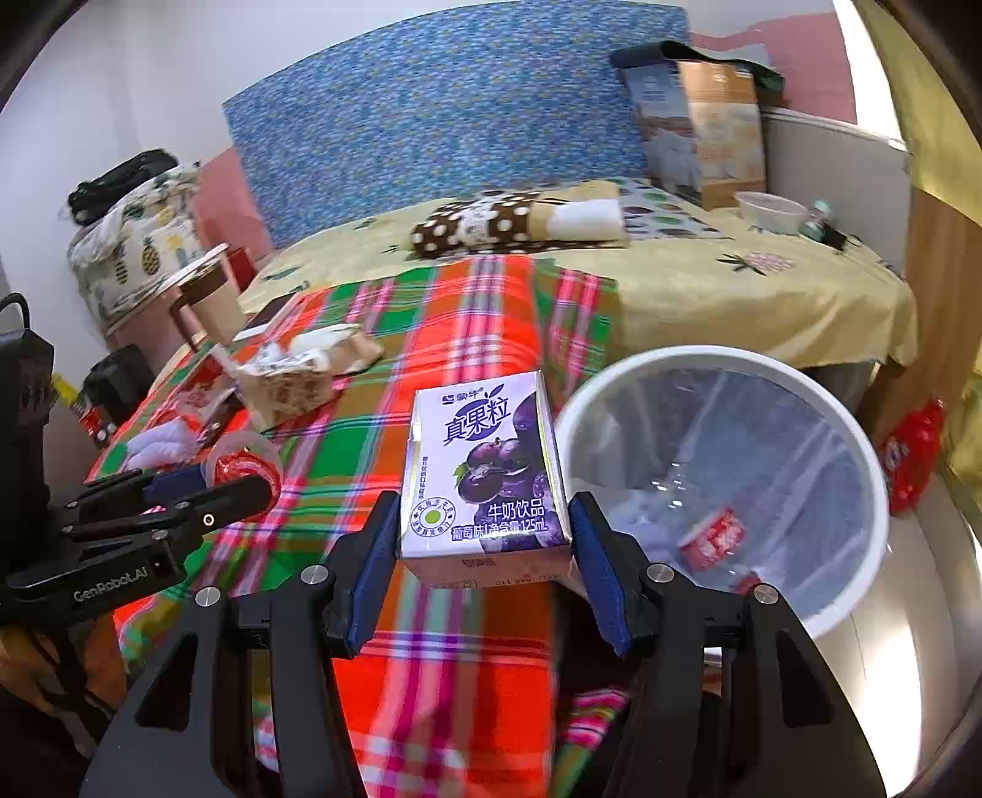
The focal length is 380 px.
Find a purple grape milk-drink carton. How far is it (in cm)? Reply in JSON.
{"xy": [485, 519], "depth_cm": 10.5}
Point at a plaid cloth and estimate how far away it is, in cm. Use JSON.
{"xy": [448, 693], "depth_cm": 12.5}
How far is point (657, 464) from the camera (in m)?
0.328
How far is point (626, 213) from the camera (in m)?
0.891
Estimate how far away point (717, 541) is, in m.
0.247
